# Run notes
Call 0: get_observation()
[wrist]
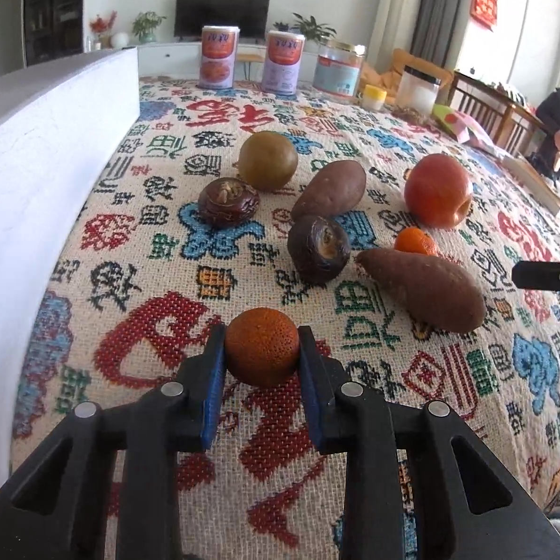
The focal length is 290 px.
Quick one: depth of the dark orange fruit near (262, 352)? 0.099 metres, roughly.
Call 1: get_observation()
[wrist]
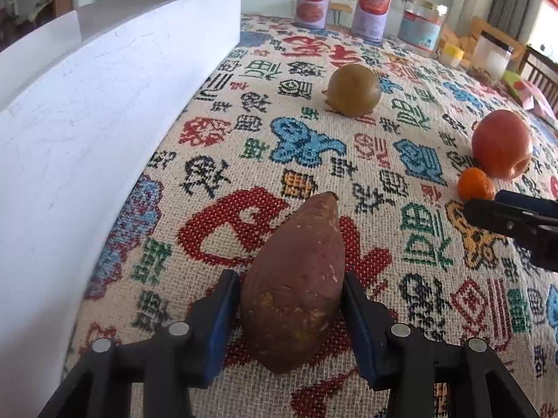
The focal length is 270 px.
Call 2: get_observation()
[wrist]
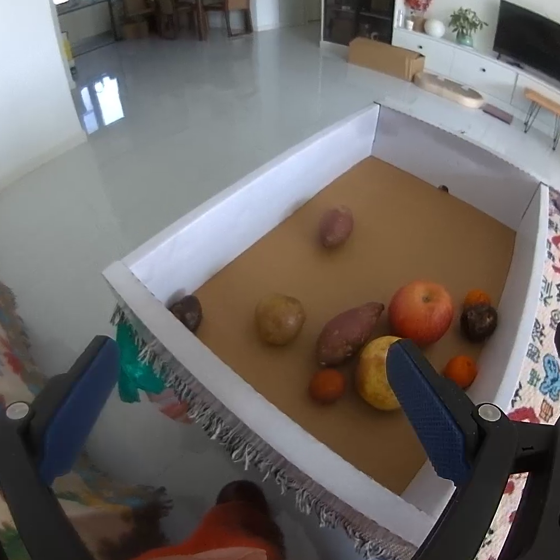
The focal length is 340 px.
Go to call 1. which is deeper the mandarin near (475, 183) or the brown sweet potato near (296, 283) The mandarin.
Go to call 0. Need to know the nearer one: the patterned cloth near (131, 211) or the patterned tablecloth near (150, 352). Looks like the patterned tablecloth.
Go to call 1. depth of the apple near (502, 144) Maybe 0.172 metres.
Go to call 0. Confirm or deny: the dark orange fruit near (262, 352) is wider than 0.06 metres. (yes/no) No.
